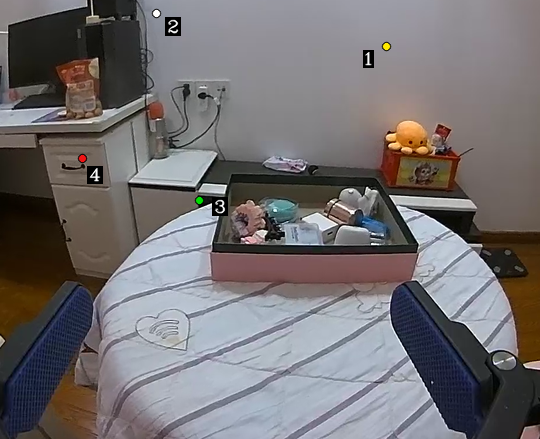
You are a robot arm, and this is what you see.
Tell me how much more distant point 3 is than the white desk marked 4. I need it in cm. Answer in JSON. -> {"result_cm": 24}
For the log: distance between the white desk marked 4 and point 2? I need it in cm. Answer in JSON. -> {"result_cm": 78}
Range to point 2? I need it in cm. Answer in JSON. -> {"result_cm": 141}
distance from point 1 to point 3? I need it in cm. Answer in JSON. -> {"result_cm": 107}
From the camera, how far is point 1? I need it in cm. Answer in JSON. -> {"result_cm": 142}
